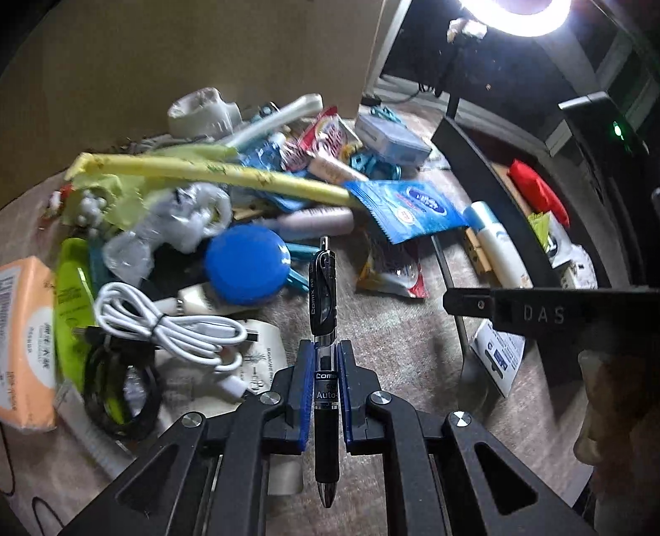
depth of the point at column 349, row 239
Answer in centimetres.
roughly 19.5 cm
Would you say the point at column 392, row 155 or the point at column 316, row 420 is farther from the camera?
the point at column 392, row 155
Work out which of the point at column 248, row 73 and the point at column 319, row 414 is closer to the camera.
the point at column 319, row 414
